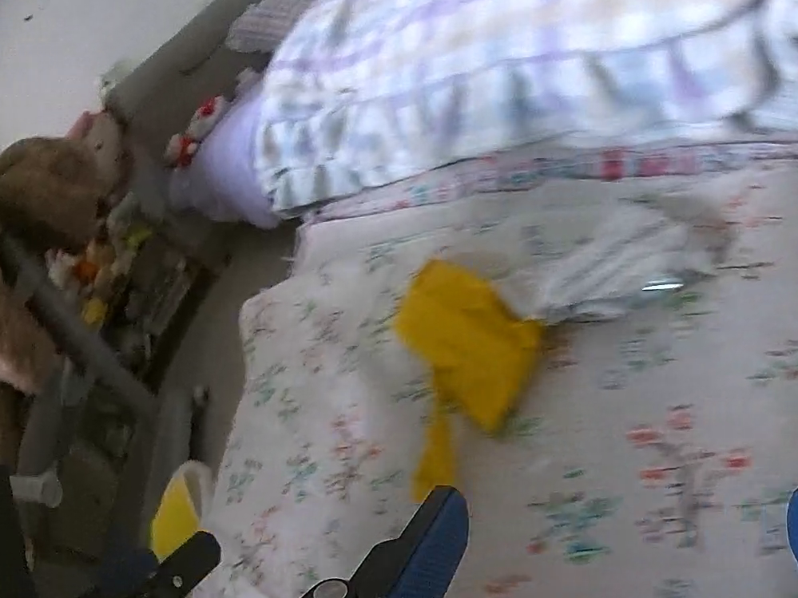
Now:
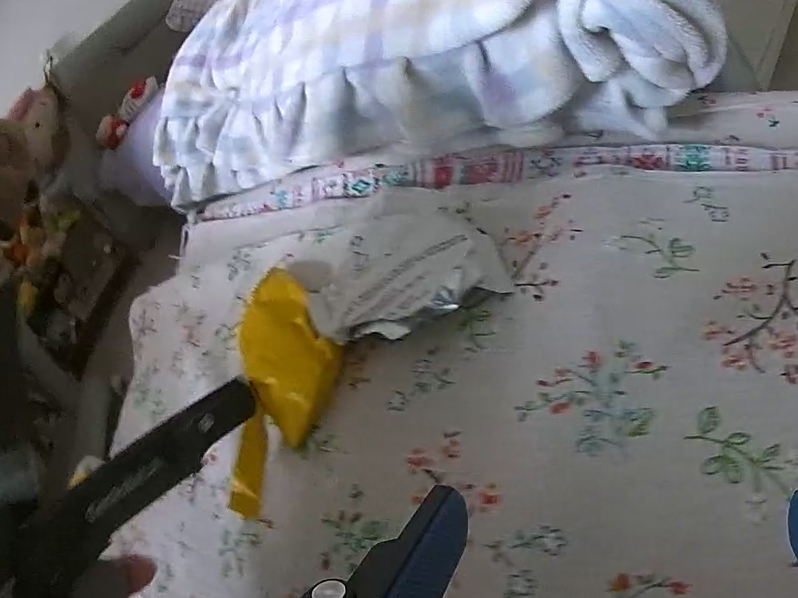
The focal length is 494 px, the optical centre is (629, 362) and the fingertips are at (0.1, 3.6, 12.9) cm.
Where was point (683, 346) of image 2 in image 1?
out of view
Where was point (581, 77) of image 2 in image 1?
[774, 79]
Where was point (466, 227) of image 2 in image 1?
[662, 215]
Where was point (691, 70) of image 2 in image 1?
out of view
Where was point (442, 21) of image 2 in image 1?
[632, 19]
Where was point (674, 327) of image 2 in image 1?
out of view
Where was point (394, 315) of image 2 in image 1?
[613, 295]
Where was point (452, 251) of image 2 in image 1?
[661, 235]
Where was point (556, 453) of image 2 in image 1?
[795, 416]
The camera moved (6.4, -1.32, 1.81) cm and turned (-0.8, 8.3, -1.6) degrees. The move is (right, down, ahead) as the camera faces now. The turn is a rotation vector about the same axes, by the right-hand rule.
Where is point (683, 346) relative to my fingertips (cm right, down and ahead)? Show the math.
Match in image 1: out of view, so can't triangulate
Depth by eye ≈ 19.0 cm
Right of the camera = (x - centre x) · depth / focal length = (683 - 629) · 19.0 / 494 = 2.1 cm
Down from the camera = (y - centre y) · depth / focal length = (346 - 362) · 19.0 / 494 = -0.6 cm
From the fingertips = (right, down, depth) - fingertips = (2.1, -0.6, 19.0) - (0.1, 3.6, 12.9) = (2.0, -4.2, 6.1) cm
Between the fingers? no
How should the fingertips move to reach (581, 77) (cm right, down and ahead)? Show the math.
Match in image 1: (774, 79)
Lens distortion: too large to triangulate
Depth by eye ≈ 19.6 cm
Right of the camera ≈ -2.2 cm
Down from the camera ≈ -12.9 cm
From the fingertips = (right, down, depth) - fingertips = (-2.2, -12.9, 19.6) - (0.1, 3.6, 12.9) = (-2.3, -16.5, 6.7) cm
Between the fingers? no
